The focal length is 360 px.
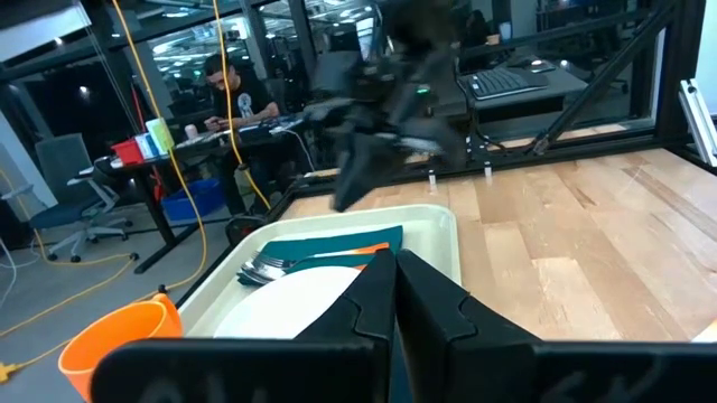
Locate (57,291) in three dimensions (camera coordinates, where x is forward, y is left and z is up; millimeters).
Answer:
(2567, 2174, -612)

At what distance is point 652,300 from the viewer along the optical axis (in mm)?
347

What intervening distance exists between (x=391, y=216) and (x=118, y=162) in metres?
2.28

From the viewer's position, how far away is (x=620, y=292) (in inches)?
14.32

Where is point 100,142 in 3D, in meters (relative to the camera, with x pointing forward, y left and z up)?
(3.655, 2.661, 0.644)

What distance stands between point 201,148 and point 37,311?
159.5 centimetres

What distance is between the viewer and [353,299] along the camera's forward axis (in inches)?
2.90

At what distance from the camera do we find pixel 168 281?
7.714 feet

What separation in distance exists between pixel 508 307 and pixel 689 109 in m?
0.49

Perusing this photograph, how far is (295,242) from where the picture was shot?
0.59 meters

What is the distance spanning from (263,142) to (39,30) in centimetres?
303.7

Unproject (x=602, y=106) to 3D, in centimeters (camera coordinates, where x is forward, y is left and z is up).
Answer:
(75.0, -50.1, 20.7)

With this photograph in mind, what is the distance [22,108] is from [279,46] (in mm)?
2696

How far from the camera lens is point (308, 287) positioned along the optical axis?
0.36 m

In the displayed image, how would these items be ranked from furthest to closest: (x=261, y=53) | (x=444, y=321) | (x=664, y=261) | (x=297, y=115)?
(x=261, y=53)
(x=297, y=115)
(x=664, y=261)
(x=444, y=321)

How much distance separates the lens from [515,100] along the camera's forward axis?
945 millimetres

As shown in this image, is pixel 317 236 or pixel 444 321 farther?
pixel 317 236

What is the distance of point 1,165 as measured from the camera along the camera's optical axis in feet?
11.35

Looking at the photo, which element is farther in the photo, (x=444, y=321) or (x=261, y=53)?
(x=261, y=53)

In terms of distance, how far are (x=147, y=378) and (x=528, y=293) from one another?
414 mm

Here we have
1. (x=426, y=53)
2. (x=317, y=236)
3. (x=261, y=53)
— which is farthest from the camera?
(x=261, y=53)

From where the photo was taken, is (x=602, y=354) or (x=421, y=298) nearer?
(x=602, y=354)

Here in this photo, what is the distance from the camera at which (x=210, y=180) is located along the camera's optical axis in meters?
3.39
